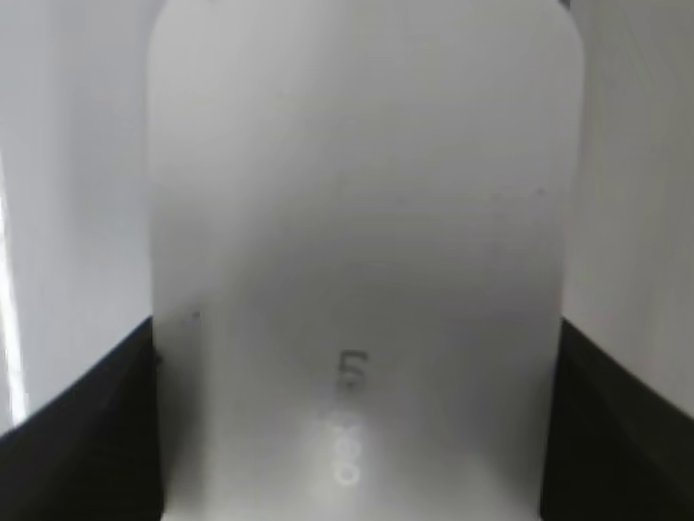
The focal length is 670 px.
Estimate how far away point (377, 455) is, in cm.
10.0
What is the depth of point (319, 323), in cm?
9.7
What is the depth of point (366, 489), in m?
0.101
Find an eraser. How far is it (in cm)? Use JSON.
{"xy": [359, 215], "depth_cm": 9.4}
